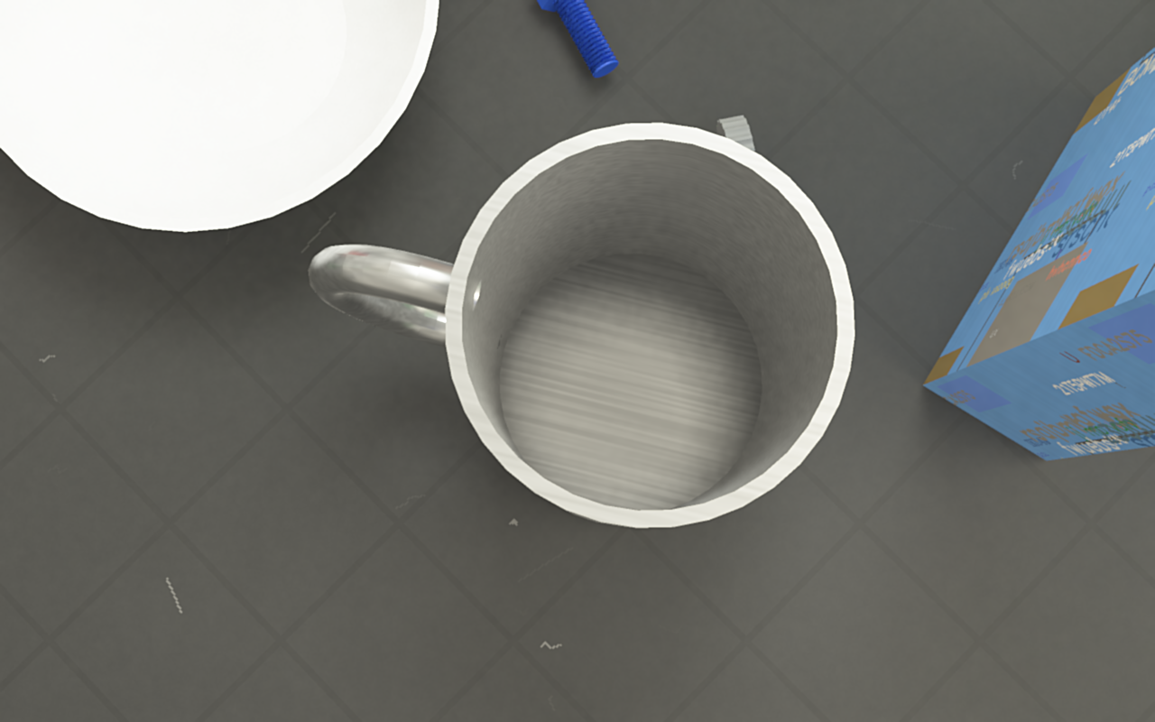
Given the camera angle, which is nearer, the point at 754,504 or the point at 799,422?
the point at 799,422

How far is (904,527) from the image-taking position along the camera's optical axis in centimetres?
33.9

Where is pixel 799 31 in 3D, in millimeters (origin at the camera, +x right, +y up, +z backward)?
(61, 90, -356)

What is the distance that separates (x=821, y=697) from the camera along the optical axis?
33.4 cm

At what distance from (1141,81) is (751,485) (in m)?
0.153

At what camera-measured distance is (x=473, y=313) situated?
25.8 centimetres

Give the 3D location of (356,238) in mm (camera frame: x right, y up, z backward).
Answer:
(-59, 33, -350)

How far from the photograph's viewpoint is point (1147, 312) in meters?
0.213

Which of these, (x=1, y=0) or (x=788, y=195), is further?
(x=1, y=0)

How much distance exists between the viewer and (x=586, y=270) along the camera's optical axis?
0.344 metres

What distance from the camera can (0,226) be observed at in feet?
1.152

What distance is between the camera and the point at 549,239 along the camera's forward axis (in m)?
0.298

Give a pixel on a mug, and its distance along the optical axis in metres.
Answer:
(630,322), 0.342 metres

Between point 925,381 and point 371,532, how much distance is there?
151 mm

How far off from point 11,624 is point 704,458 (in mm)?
185

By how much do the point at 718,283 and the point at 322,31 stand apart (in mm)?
127

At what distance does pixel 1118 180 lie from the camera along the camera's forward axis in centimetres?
26.9

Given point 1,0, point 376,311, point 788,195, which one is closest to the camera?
point 788,195
